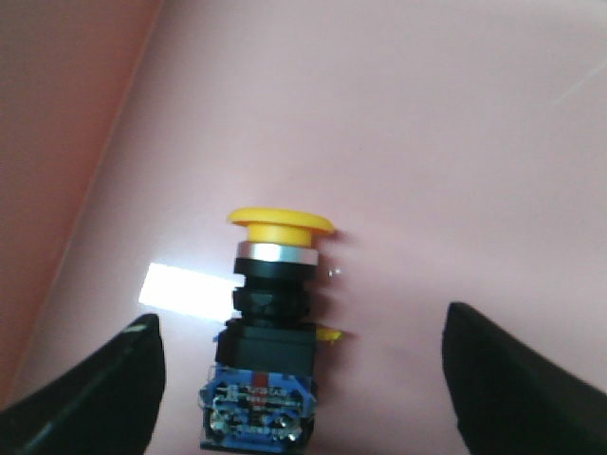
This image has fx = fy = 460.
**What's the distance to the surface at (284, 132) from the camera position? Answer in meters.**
0.187 meters

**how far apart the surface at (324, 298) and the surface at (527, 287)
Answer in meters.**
0.076 meters

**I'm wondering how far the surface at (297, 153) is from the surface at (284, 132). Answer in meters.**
0.010 meters

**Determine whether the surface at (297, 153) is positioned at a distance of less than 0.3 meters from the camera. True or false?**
True

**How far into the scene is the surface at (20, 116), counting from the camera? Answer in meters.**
0.156 meters

